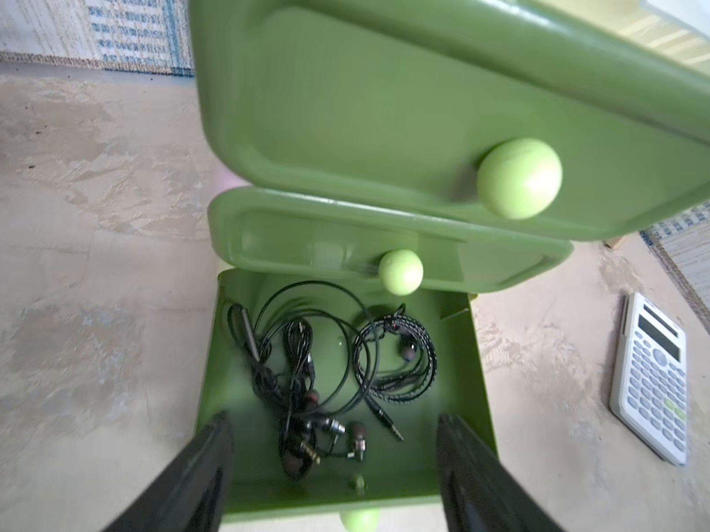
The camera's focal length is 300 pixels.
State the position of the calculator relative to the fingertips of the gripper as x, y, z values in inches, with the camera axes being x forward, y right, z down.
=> (8.6, 12.8, 3.0)
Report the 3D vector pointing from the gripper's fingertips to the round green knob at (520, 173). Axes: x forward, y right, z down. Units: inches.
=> (-0.3, 2.1, -2.9)
